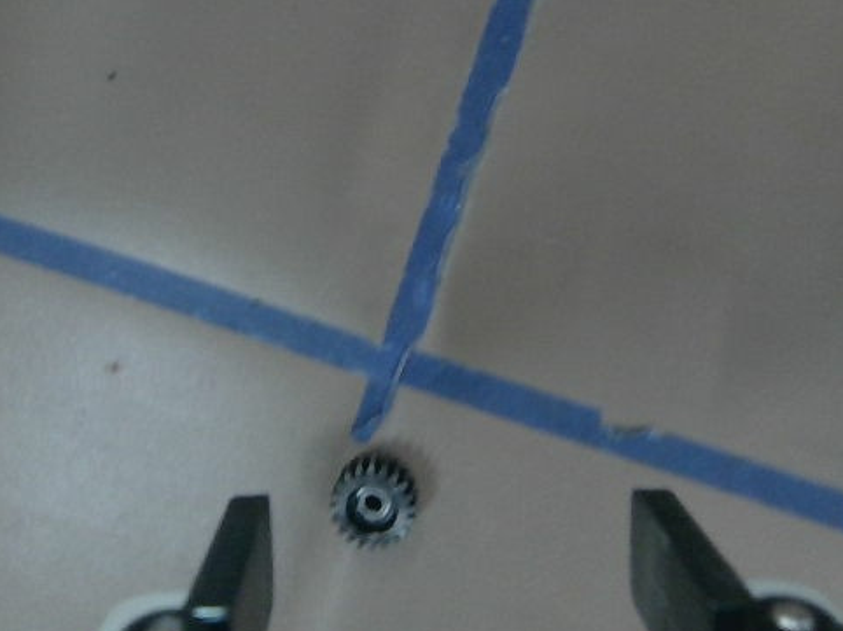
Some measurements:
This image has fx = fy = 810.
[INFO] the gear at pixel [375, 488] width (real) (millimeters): 22
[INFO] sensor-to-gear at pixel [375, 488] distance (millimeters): 219
